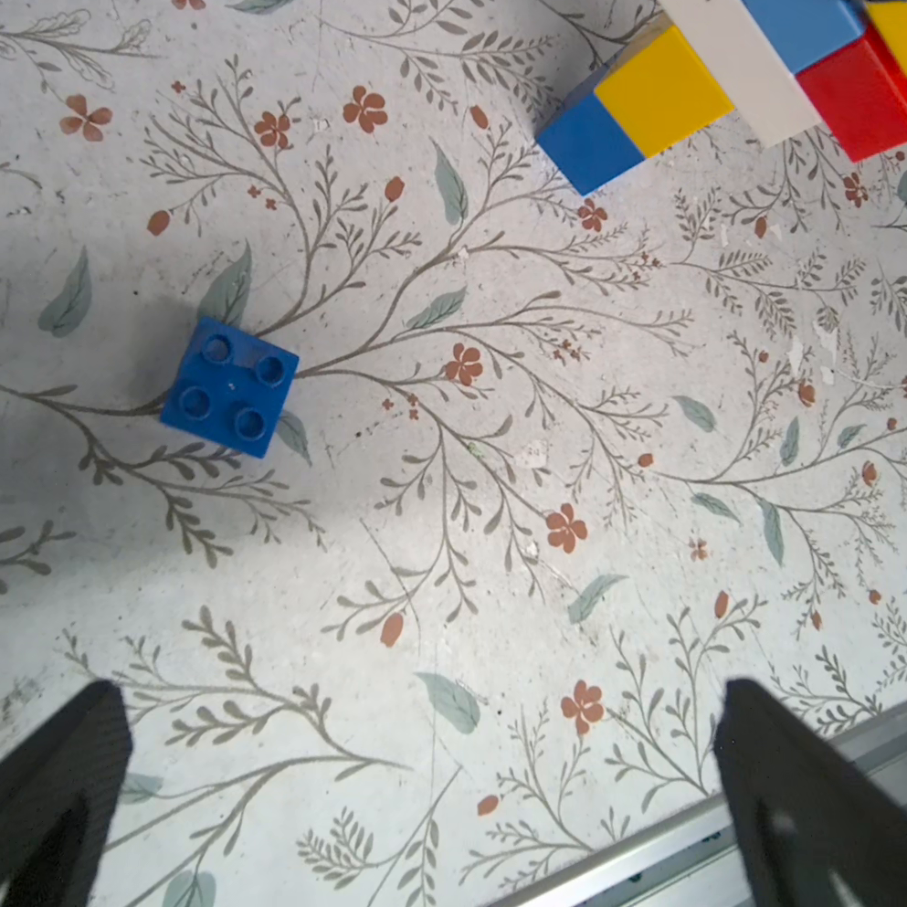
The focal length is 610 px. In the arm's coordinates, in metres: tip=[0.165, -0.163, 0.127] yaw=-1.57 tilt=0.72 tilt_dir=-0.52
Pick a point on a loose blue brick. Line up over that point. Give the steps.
Loose blue brick: pixel (232, 388)
Where the gripper would land: (275, 579)
Offset right in the picture ≈ -0.019 m
Offset up in the picture ≈ 0.055 m
Picture right, in the arm's axes = (cos(yaw), sin(yaw)) = (cos(-1.57), sin(-1.57)) = (0.001, -1.000)
Picture up, in the arm's axes = (-sin(yaw), cos(yaw)) = (1.000, 0.001)
Move = offset right × picture right + offset up × picture up = -0.019 × (0.001, -1.000) + 0.055 × (1.000, 0.001) = (0.055, 0.019) m
New position = tip + move = (0.165, -0.163) + (0.055, 0.019) = (0.220, -0.144) m
Distance to move = √(0.055² + 0.019²) = 0.058 m
Lined up to begin with (within 0.02 m)? 0.058 ≥ 0.02, so no
